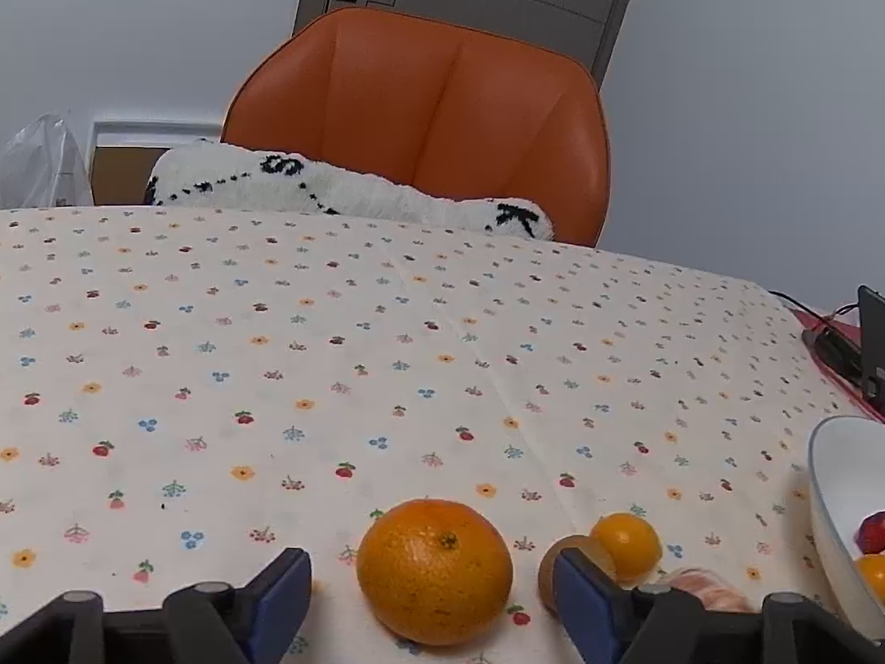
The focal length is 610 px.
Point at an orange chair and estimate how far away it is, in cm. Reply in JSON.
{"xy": [434, 115], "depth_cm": 71.5}
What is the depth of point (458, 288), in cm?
36.5
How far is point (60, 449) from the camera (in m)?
0.19
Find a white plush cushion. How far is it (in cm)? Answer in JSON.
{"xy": [352, 184], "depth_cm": 64.9}
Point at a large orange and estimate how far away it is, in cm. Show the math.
Pixel: (435, 572)
Edge pixels: (373, 524), (495, 620)
Size in pixels = sqrt((495 - 373)^2 + (620 - 524)^2) = 155 px
Actual size ≈ 4.2 cm
Depth = focal length * actual size / size in pixels = 610 * 4.2 / 155 = 16.5 cm
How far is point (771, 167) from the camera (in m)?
1.05
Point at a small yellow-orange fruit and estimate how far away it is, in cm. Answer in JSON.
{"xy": [627, 545], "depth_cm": 19.6}
